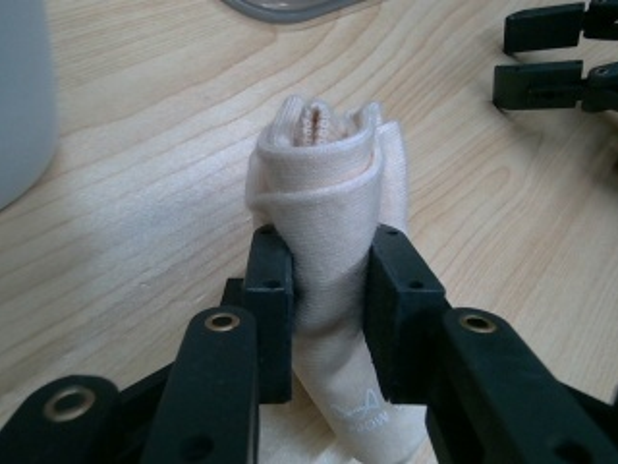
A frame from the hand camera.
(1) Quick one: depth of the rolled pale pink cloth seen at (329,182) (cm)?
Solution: 8.1cm
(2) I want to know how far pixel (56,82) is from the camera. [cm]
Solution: 14.4cm
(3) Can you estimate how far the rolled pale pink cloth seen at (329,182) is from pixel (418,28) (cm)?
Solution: 20.8cm
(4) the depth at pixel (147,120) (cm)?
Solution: 15.1cm
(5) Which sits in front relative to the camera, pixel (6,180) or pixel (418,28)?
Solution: Pixel (6,180)
